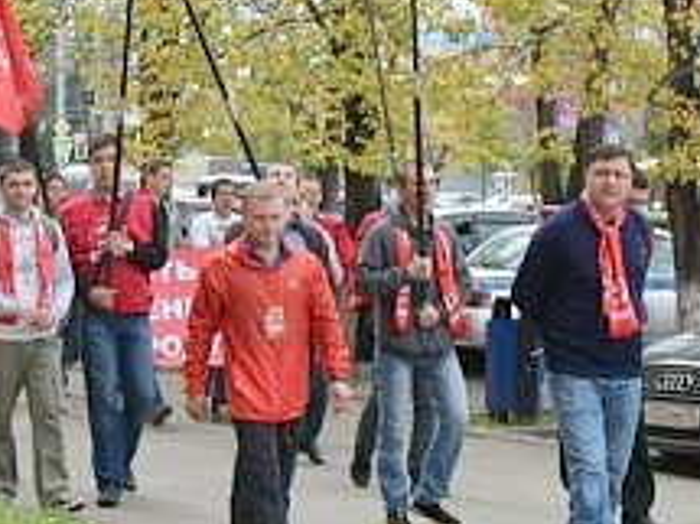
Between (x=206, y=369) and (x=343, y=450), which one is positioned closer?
(x=206, y=369)

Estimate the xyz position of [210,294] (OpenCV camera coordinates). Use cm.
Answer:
(-60, 14, 1057)

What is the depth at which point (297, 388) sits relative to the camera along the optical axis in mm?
10481

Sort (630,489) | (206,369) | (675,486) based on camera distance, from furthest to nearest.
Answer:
1. (675,486)
2. (630,489)
3. (206,369)

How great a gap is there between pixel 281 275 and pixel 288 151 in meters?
11.6

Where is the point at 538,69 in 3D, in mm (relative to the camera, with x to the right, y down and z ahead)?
(1350, -1373, 17723)

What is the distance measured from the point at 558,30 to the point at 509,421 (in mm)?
3010

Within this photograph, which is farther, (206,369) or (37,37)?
(37,37)

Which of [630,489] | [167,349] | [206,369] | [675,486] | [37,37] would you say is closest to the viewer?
[206,369]

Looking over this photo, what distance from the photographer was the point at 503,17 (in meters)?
17.4

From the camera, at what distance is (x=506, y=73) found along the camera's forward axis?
18.5 m

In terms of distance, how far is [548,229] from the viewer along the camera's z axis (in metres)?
10.5

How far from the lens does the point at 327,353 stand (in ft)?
35.6

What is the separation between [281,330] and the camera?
10.4m

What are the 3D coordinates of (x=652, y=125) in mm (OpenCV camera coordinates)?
(2201, -993, 18021)

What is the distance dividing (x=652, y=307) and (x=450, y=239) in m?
7.79

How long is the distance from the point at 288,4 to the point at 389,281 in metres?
7.73

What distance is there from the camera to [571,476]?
34.2 ft

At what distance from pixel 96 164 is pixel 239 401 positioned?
4096 millimetres

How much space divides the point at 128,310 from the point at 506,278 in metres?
11.5

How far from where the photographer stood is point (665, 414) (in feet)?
50.6

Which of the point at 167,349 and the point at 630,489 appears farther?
the point at 167,349

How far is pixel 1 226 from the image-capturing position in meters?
12.6
